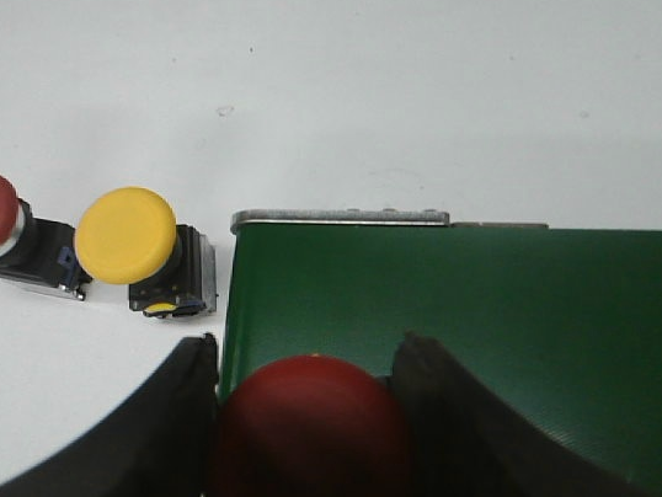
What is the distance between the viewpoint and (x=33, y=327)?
0.963 feet

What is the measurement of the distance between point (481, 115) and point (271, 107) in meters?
0.11

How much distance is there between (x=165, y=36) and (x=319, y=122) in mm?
110

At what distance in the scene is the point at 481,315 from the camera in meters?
0.20

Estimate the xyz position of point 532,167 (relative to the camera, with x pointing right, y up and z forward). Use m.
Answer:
(0.096, 0.039, 0.294)

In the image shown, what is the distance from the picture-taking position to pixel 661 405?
190mm

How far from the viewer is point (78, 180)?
1.045 ft

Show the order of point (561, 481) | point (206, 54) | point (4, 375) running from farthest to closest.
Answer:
point (206, 54) > point (4, 375) > point (561, 481)

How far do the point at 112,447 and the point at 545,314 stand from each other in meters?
0.16

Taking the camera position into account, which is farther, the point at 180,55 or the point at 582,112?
the point at 180,55

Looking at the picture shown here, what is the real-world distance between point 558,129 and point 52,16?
29.7 cm

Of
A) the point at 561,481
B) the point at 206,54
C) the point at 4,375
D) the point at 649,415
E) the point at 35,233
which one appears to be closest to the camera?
the point at 561,481

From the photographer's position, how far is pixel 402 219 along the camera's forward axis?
217 mm

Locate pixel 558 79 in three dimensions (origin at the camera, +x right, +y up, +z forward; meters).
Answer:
(0.114, 0.085, 0.310)

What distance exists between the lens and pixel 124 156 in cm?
32.0

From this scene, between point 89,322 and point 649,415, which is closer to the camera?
point 649,415

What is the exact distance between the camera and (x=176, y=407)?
0.09m

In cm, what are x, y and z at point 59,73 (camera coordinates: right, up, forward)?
(-15.7, 10.1, 34.4)

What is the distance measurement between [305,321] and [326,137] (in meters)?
0.13

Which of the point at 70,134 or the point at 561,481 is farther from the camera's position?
the point at 70,134

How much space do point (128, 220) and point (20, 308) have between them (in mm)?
115

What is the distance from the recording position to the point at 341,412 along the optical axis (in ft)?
0.35

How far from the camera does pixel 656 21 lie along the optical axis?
0.32 meters
